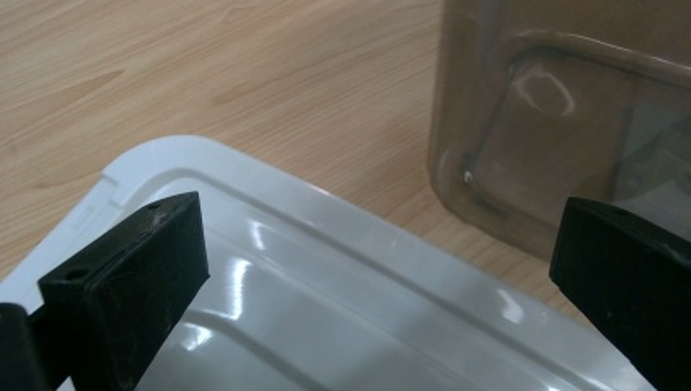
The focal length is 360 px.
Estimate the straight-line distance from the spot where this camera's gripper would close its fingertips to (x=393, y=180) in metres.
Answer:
0.048

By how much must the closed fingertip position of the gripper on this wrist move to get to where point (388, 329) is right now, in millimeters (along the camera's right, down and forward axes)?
(6, 42, 16)

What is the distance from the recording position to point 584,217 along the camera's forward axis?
7.7 cm

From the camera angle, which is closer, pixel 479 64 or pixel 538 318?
pixel 538 318

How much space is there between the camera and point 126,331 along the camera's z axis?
6.0cm

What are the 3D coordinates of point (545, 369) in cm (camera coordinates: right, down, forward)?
(6.7, 5.8, 11.8)

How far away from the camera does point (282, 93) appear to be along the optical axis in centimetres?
18.4

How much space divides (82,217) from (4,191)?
5.7cm

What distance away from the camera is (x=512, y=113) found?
171 millimetres

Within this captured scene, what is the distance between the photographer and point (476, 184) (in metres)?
0.154

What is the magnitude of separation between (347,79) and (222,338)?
13.6 centimetres

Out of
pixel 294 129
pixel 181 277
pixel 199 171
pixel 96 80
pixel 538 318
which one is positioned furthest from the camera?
pixel 96 80

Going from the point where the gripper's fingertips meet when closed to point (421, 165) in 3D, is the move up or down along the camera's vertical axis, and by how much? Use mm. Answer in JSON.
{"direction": "up", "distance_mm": 21}

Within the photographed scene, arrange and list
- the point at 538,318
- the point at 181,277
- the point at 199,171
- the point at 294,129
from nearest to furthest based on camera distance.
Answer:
the point at 181,277
the point at 538,318
the point at 199,171
the point at 294,129

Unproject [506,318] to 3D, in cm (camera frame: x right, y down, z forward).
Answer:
(5.5, 4.2, 12.0)

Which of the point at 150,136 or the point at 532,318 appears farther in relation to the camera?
the point at 150,136

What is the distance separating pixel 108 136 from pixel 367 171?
13.3 centimetres

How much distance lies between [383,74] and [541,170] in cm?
9.1

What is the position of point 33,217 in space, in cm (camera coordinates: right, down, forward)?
(-14.2, 1.0, 15.9)

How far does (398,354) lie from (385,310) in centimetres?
1.6

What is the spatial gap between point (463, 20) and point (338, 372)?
0.192 metres

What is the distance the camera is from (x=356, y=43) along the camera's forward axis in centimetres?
19.8

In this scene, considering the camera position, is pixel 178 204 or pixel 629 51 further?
pixel 629 51

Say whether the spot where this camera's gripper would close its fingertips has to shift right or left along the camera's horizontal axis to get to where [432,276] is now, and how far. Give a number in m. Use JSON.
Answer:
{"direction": "right", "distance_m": 0.022}

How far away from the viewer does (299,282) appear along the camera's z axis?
0.456 ft

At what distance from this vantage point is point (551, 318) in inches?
4.67

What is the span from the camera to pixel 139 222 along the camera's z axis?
0.234 feet
